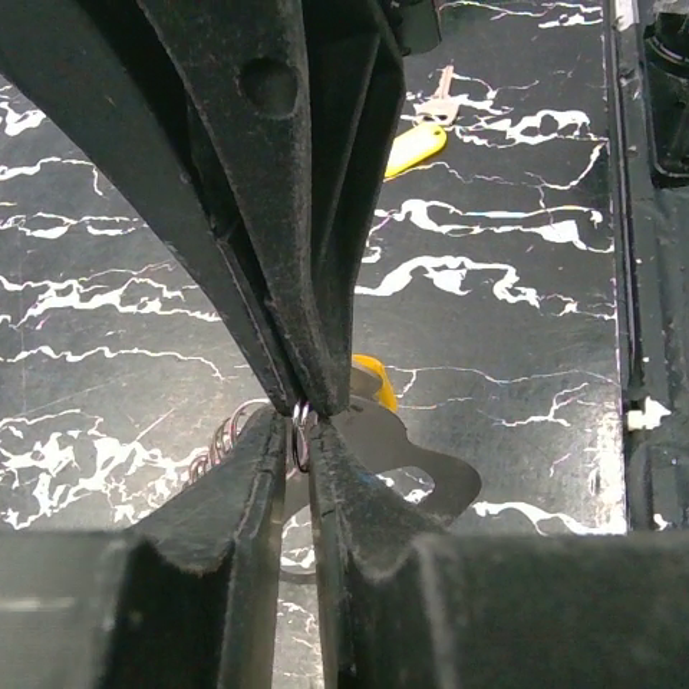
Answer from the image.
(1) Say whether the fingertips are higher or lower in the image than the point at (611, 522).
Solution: In the image, the fingertips appear higher than the point at (611, 522).
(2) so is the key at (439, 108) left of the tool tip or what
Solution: nope
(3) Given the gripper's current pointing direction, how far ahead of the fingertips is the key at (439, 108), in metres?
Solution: Looks like 0.274 m.
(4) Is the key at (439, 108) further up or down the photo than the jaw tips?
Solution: The key at (439, 108) is further up in the photo.
